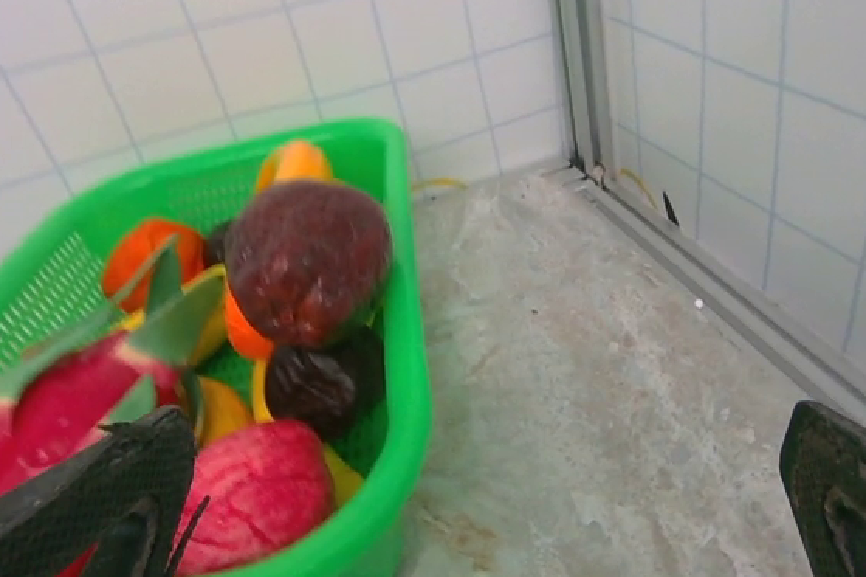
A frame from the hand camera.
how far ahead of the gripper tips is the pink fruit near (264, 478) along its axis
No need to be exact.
8 cm
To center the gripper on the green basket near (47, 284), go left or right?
Left
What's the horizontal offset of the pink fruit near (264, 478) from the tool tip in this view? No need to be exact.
Left: 8 cm
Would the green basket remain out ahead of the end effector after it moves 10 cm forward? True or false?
True
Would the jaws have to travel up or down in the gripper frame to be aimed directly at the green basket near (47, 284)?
Down
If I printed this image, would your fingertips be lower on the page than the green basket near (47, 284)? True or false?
True
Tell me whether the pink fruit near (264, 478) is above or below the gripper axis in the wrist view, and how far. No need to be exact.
Down: 11 cm
